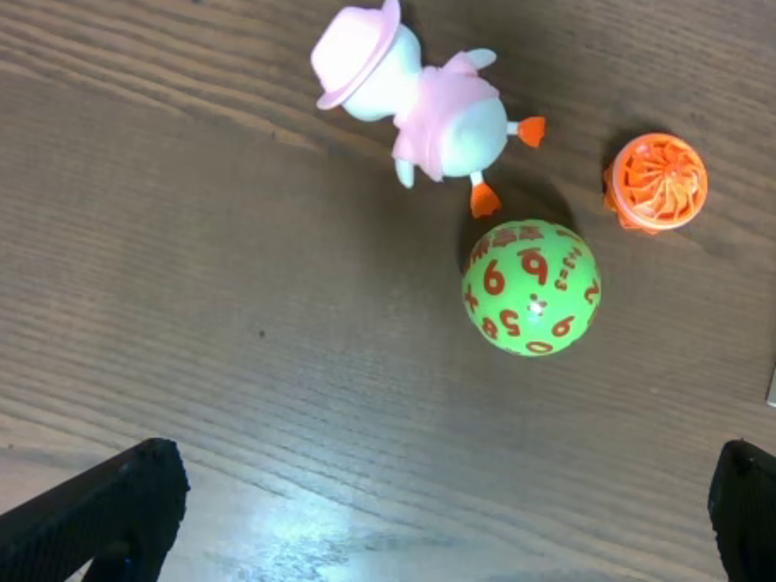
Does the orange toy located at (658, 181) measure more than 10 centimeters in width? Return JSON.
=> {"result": false}
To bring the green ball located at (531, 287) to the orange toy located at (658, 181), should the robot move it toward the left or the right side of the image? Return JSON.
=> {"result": "right"}
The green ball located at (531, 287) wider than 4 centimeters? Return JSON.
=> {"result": true}
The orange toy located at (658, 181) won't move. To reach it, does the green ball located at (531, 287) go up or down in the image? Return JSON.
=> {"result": "up"}
